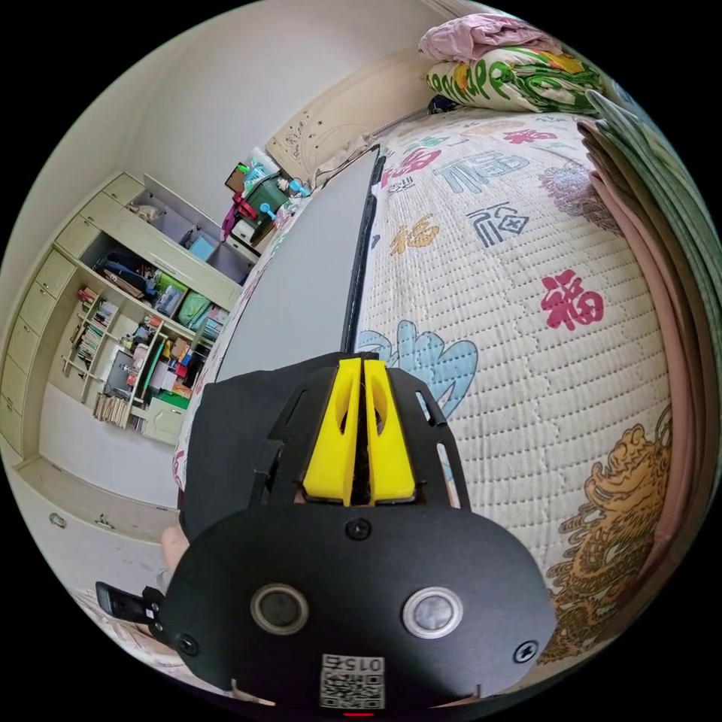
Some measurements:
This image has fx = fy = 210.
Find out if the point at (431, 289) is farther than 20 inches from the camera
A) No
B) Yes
A
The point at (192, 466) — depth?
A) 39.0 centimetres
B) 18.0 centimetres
A
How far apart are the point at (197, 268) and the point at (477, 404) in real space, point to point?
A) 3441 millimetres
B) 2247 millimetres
A
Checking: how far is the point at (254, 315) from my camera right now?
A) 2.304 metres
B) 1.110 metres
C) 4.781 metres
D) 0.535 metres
D
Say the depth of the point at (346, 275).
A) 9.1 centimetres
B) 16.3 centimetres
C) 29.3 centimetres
C
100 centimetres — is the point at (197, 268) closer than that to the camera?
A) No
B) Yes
A
